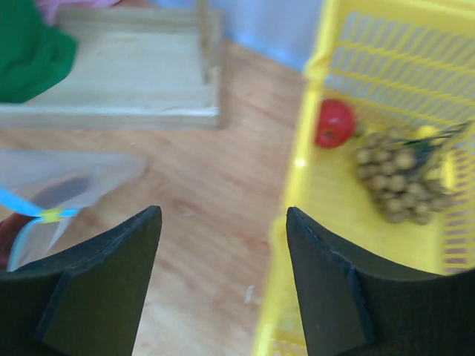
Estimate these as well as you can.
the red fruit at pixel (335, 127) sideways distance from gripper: 6.5 inches to the right.
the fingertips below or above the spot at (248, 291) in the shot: Above.
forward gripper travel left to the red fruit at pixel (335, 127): 10.8 inches.
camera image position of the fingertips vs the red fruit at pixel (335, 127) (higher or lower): Lower.
